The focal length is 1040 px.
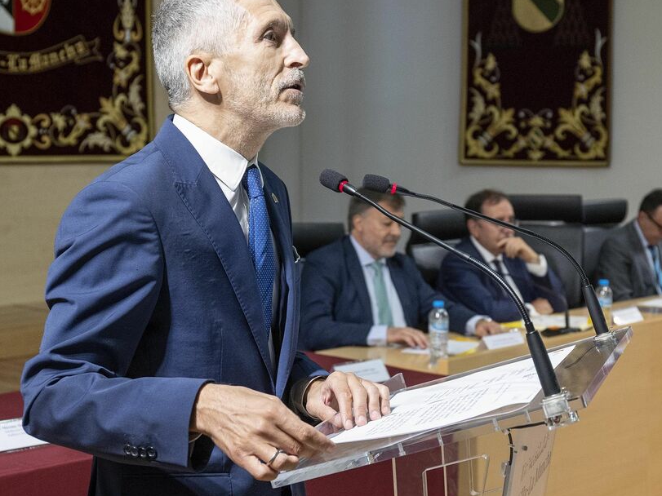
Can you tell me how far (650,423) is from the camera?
3569 millimetres

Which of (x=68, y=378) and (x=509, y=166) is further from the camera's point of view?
(x=509, y=166)

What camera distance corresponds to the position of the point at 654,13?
719 centimetres

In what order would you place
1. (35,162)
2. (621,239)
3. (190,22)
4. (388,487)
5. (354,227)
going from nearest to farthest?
(190,22) → (388,487) → (354,227) → (621,239) → (35,162)

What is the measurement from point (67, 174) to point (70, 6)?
3.61ft

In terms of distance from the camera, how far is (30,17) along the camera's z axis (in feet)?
22.0

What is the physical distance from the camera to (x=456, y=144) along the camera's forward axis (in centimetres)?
820

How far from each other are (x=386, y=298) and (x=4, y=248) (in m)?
3.56

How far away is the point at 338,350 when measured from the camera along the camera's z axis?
3.40 metres

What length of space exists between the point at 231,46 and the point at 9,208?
591 centimetres

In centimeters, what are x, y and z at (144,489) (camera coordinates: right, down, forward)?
(-21, 27, 116)

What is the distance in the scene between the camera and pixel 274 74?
1250mm

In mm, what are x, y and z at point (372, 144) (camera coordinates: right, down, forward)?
(349, -865, 8725)

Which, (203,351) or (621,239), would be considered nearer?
(203,351)

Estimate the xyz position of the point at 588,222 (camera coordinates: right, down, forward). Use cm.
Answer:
(143, -14, 576)

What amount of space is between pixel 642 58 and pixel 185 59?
21.5 ft

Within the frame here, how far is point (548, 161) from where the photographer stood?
302 inches

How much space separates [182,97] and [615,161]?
21.6 ft

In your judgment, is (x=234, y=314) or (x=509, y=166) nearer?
(x=234, y=314)

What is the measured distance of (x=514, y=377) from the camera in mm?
1195

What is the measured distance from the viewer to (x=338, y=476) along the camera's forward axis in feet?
7.87

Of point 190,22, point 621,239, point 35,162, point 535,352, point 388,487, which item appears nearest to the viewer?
point 535,352

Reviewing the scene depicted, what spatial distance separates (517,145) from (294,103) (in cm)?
673
